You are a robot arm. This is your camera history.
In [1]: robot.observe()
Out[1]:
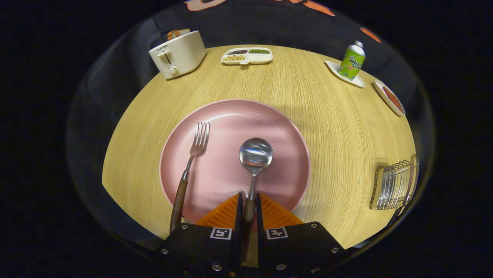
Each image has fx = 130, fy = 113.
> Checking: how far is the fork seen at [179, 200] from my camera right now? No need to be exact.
Around 12 centimeters
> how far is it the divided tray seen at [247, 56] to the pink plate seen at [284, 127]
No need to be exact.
Around 32 centimeters
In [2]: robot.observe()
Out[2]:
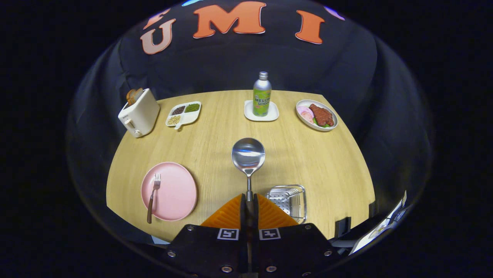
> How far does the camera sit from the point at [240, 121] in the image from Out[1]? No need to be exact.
Around 20 centimeters
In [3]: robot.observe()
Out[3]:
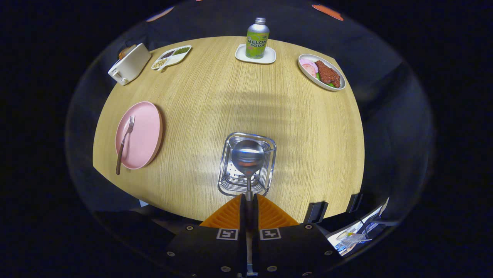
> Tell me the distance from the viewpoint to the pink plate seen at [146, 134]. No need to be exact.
Around 26 centimeters
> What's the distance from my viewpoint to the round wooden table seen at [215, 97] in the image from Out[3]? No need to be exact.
Around 30 centimeters
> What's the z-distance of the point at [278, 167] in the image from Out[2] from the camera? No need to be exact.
Around 35 centimeters
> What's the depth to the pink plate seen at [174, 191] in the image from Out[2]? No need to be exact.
Around 30 centimeters
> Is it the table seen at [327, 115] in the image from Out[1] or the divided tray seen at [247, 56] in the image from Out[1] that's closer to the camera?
The table
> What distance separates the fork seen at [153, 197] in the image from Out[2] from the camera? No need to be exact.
Around 27 centimeters
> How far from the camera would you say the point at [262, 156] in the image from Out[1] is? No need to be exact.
Around 16 centimeters
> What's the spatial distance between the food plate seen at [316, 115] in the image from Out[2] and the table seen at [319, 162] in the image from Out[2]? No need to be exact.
Around 24 centimeters
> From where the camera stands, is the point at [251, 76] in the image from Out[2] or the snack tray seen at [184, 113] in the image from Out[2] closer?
The snack tray seen at [184, 113] in the image from Out[2]
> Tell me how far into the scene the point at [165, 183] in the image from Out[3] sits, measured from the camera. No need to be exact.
Around 26 centimeters
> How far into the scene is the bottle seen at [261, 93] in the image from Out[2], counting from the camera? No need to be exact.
Around 38 centimeters
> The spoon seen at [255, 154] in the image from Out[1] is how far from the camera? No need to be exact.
Around 16 centimeters
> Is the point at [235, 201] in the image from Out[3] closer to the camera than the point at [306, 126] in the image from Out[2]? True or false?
True
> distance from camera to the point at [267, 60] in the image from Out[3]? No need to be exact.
Around 33 centimeters
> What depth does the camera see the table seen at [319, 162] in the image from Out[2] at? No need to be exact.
Around 36 centimeters
